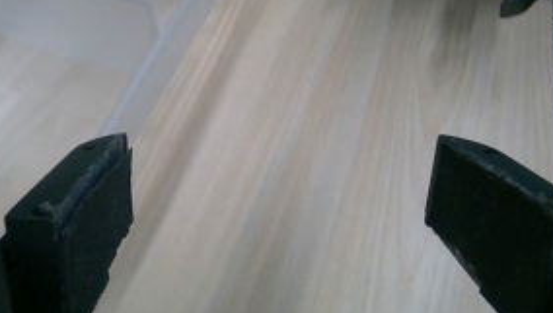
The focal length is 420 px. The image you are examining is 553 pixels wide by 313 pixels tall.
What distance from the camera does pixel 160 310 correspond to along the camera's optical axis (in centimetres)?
17.4

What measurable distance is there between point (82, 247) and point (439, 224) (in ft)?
0.25

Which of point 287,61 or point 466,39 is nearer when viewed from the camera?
point 287,61

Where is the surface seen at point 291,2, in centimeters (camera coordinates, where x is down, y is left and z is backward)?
(-10.2, -0.9, -27.7)

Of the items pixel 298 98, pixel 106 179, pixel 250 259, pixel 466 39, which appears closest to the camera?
pixel 106 179

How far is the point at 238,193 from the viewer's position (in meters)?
0.20

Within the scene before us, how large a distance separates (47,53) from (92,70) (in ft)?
0.10

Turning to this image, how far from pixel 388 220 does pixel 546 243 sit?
13.8 centimetres

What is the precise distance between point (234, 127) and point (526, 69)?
18.7 centimetres

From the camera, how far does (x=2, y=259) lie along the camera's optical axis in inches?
2.38

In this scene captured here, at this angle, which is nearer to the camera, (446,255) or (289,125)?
(446,255)

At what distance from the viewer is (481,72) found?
264 millimetres

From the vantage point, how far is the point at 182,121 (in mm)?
220

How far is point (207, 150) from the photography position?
8.40 inches

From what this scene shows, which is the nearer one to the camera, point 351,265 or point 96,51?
point 351,265

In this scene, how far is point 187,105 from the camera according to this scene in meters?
0.23

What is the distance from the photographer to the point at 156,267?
18.2 cm

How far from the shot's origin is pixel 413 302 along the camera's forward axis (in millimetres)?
190

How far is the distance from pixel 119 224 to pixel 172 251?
102 millimetres

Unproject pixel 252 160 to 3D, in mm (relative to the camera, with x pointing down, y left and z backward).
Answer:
(2, 13, -214)

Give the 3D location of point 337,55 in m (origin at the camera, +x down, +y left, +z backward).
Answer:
(-0.062, -0.037, -0.258)

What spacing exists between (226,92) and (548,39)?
216 mm

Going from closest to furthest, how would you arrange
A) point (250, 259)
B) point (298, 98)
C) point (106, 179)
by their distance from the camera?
point (106, 179), point (250, 259), point (298, 98)
